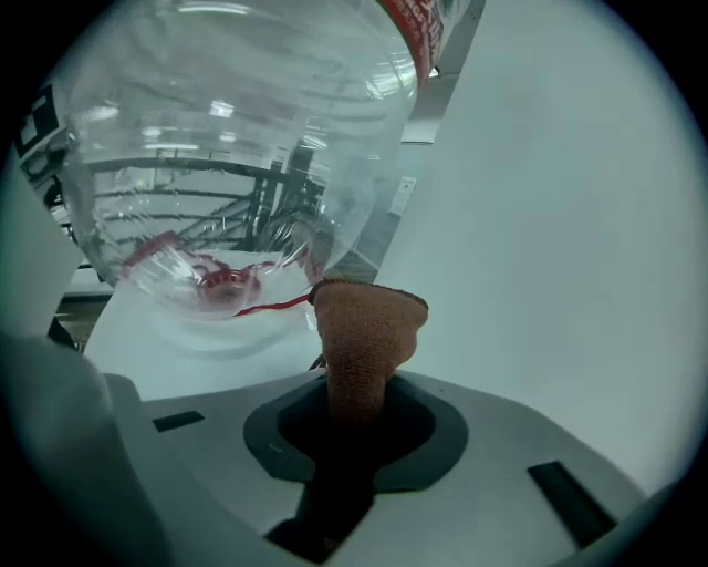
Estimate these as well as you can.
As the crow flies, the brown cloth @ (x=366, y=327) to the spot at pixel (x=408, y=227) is 29.7 cm.
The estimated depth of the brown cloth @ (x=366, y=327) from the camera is 8.1 cm.
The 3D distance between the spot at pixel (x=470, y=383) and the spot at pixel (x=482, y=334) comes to 8.8 cm.
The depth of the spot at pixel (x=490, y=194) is 20.1 cm.
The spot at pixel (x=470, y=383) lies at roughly 22.3 cm from the camera.
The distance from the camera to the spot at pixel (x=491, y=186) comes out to 19.8 cm.
